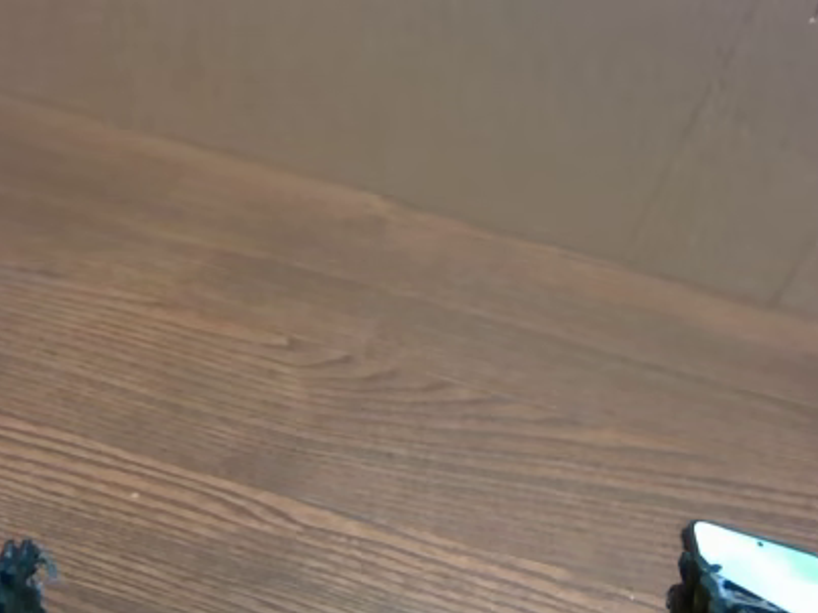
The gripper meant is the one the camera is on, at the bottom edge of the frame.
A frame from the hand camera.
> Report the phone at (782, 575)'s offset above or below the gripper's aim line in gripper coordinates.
Down by 165 mm.
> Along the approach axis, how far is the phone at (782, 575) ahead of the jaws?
177 mm.
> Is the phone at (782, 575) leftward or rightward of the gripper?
Right.
